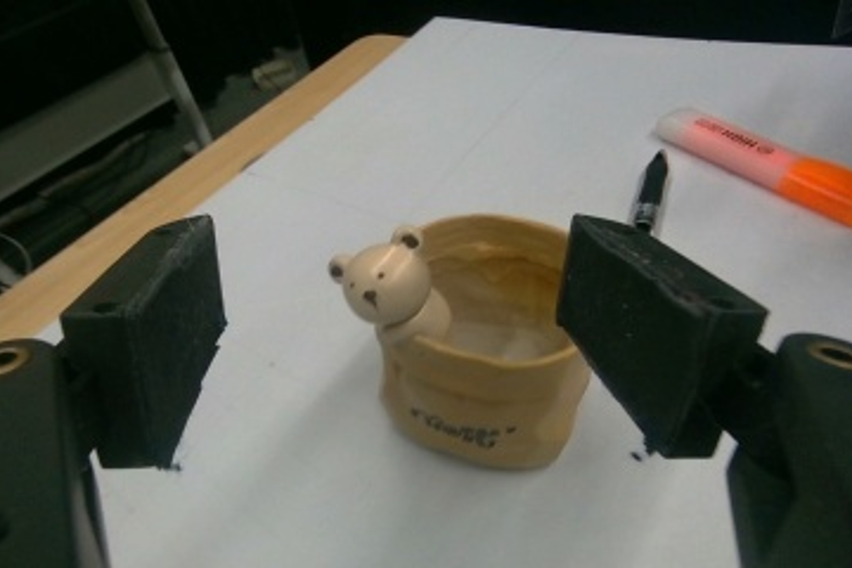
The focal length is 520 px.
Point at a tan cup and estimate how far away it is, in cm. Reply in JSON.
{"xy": [483, 386], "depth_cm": 15.9}
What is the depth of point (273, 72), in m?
2.214
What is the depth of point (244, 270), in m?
0.319
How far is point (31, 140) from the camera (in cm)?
142.6
